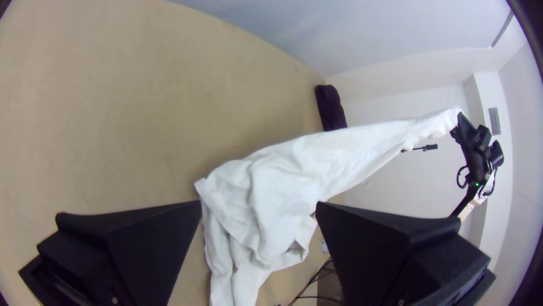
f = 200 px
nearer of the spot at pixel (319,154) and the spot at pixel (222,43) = spot at pixel (319,154)
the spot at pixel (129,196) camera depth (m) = 0.21
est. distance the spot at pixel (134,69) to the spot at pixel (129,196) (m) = 0.18
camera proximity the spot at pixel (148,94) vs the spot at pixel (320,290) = spot at pixel (148,94)
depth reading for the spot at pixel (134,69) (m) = 0.23
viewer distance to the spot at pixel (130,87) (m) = 0.22
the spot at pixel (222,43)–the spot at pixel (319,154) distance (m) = 0.31
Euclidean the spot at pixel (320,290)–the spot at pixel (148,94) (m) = 0.80
